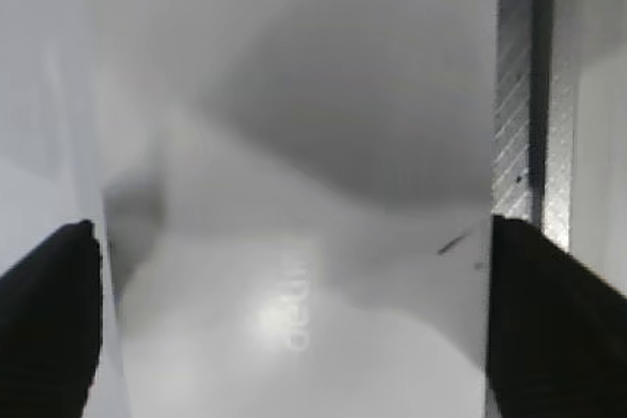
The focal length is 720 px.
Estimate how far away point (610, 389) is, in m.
0.079
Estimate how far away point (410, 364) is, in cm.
11.5
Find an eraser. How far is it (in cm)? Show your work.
Location: (291, 84)
Edge pixels: (104, 170), (492, 168)
Apparent span = sqrt((492 - 104)^2 + (170 - 168)^2) = 388 px
True span ≈ 5.8 cm
Distance = focal length * true span / apparent span = 720 * 5.8 / 388 = 10.8 cm
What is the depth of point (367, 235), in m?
0.108
